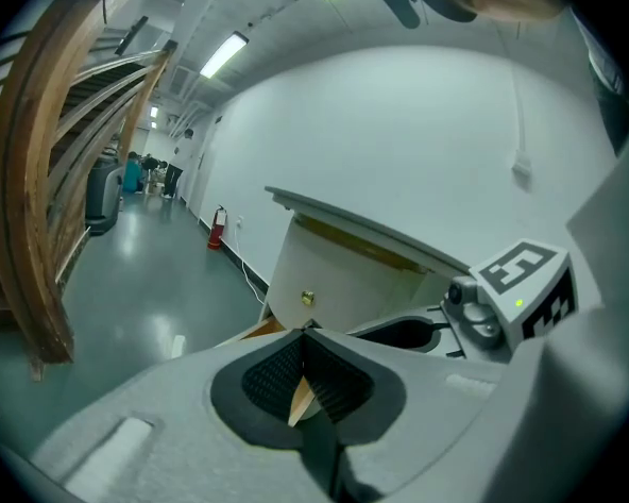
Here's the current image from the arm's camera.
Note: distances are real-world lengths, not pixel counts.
dist the spot at (296, 109) to the spot at (367, 203): 1.090 m.
dist the spot at (209, 300) to the spot at (201, 298): 0.063 m.
dist the spot at (189, 139) to the spot at (345, 166): 3.997 m.
distance from camera to the spot at (367, 203): 0.812 m.
farthest of the spot at (296, 109) and the spot at (189, 139): The spot at (189, 139).
distance camera to the spot at (160, 201): 2.438 m.
